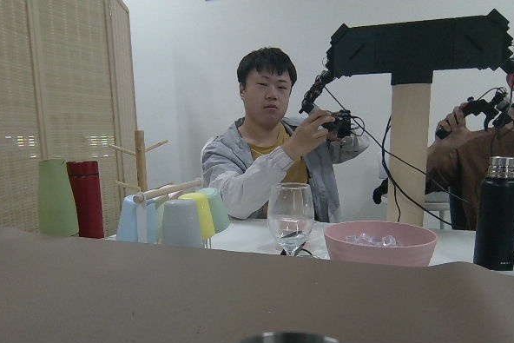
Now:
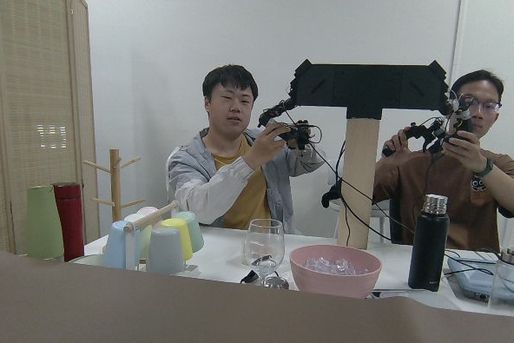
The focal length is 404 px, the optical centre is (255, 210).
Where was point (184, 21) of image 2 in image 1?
[224, 21]
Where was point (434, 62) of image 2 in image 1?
[494, 10]
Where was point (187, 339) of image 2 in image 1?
[179, 304]
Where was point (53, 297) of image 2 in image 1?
[45, 265]
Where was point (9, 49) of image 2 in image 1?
[48, 48]
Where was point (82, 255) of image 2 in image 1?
[102, 238]
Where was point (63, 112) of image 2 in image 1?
[104, 112]
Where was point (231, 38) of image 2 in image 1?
[272, 34]
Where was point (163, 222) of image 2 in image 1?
[180, 196]
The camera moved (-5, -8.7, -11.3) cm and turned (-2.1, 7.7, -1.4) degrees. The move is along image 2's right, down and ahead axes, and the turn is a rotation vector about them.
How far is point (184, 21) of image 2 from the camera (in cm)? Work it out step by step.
Match in image 1: (224, 21)
Lens distortion: small
Corrected for the turn = (224, 21) rotated by (2.1, -7.7, 1.4) degrees = (172, -3)
Parallax in y = -3 - 21 = -24 px
Pixels from centre = -3 - 210 = -213 px
Depth = (focal length * move down - pixels from centre * move ahead) / parallax = (404 * (-8.7) - (-213) * (-11.3)) / (-24) = (-3514.8 - 2406.9) / (-24) = -5921.7 / (-24) = 246.7 cm
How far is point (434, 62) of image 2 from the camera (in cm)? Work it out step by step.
Match in image 1: (494, 10)
Lens distortion: small
Corrected for the turn = (494, 10) rotated by (2.1, -7.7, 1.4) degrees = (434, 10)
Parallax in y = 10 - 62 = -52 px
Pixels from centre = 10 - 210 = -200 px
Depth = (focal length * move down - pixels from centre * move ahead) / parallax = (404 * (-8.7) - (-200) * (-11.3)) / (-52) = (-3514.8 - 2260) / (-52) = -5774.8 / (-52) = 111.1 cm
